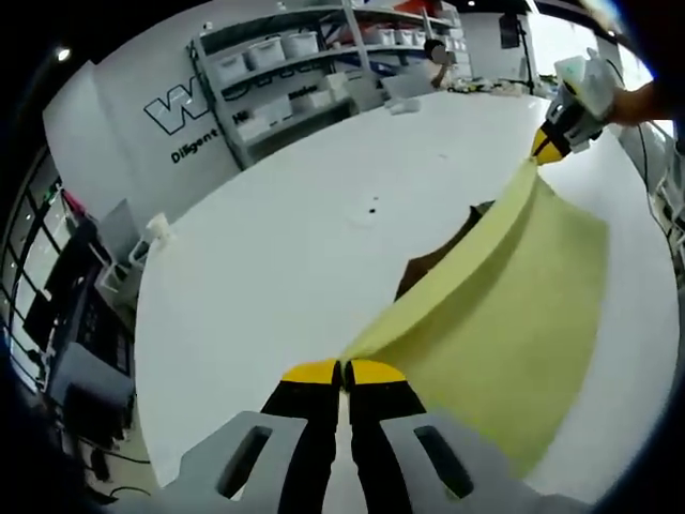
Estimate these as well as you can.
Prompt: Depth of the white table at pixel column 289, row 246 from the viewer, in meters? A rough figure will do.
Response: ~0.32 meters.

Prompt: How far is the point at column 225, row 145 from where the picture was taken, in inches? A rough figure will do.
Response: ~73 inches.

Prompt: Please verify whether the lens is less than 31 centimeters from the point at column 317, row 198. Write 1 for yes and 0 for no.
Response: 0

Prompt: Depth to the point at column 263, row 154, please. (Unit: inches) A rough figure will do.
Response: ~81 inches.

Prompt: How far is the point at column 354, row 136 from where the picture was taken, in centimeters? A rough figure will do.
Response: ~62 centimeters.

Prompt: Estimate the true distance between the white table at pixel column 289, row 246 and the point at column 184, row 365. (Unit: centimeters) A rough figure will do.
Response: ~23 centimeters.

